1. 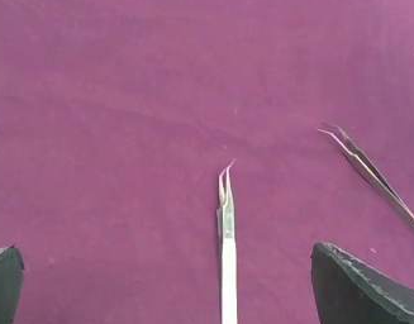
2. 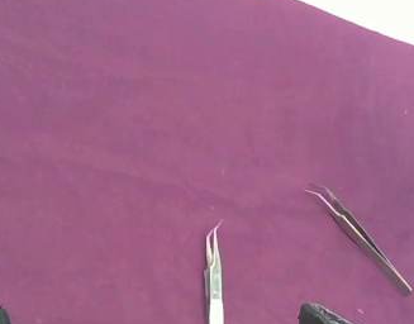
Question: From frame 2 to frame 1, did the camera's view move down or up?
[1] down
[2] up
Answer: [1] down

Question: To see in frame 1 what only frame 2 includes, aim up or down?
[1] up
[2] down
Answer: [1] up

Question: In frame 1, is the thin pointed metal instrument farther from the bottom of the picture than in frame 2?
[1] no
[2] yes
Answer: [2] yes

